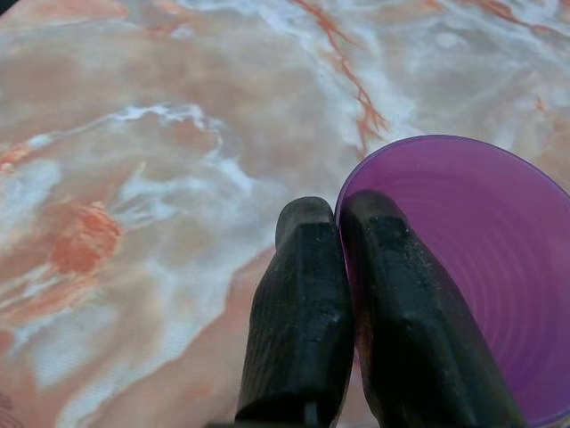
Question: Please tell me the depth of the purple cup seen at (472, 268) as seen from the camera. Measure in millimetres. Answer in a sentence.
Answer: The purple cup seen at (472, 268) sits 132 mm from the camera.

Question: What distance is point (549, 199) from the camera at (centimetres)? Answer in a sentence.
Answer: The range from the camera to point (549, 199) is 10.5 cm.

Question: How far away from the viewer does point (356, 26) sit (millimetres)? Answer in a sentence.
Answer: Looking through the camera, point (356, 26) is about 327 mm away.

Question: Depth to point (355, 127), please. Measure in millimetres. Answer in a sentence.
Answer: Looking through the camera, point (355, 127) is about 257 mm away.

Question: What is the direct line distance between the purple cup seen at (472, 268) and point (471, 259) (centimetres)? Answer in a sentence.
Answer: From the purple cup seen at (472, 268) to point (471, 259) it is 0.4 cm.

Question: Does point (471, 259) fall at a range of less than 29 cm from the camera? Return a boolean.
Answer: True

